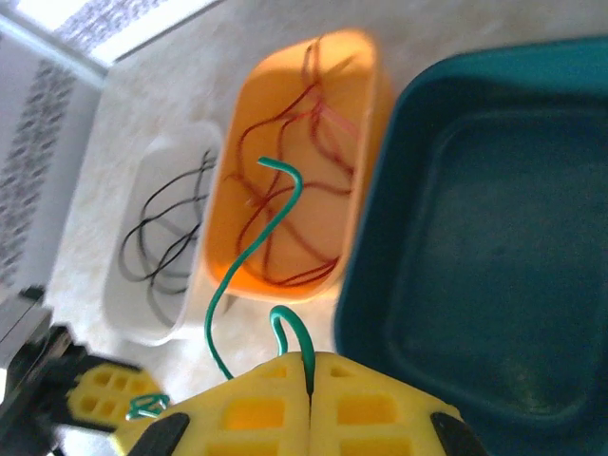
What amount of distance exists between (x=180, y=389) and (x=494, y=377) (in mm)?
326

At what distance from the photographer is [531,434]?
22.4 centimetres

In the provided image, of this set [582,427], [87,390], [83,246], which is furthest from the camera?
[83,246]

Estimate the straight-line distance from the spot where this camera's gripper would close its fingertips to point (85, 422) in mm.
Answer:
199

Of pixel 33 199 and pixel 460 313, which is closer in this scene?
pixel 460 313

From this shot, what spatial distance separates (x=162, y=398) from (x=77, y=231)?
1.788 feet

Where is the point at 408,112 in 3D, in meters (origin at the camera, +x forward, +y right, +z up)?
(0.280, 0.078, 0.090)

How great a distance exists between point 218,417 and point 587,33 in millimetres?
356

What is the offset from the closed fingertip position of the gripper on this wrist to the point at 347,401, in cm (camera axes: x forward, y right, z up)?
(-2.3, 0.7, 0.3)

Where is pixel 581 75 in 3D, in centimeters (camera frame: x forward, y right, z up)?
(23.0, 17.3, 9.7)

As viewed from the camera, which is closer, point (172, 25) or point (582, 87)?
point (582, 87)

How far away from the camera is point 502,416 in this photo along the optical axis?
0.782 feet

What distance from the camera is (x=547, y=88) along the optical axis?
9.92 inches

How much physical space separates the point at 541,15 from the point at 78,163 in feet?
2.76

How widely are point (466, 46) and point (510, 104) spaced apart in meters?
0.08

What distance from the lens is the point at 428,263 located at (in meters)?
0.29

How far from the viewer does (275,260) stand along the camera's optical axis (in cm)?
38.3

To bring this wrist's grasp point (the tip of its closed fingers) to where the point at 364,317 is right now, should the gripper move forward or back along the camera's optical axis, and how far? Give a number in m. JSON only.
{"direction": "forward", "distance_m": 0.183}

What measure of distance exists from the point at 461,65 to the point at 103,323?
1.825ft

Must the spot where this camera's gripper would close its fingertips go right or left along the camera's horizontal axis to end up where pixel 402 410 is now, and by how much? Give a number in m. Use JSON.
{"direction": "right", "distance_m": 0.016}

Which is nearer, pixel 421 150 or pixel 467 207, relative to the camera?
pixel 467 207

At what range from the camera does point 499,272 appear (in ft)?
0.86

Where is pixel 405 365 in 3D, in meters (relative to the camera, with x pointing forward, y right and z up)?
(0.283, 0.077, -0.101)

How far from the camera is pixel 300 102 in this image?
42.0cm

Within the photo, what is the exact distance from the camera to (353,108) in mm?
376

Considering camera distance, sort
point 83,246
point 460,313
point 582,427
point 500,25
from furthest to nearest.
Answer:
1. point 83,246
2. point 500,25
3. point 460,313
4. point 582,427

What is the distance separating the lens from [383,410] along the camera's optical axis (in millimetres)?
71
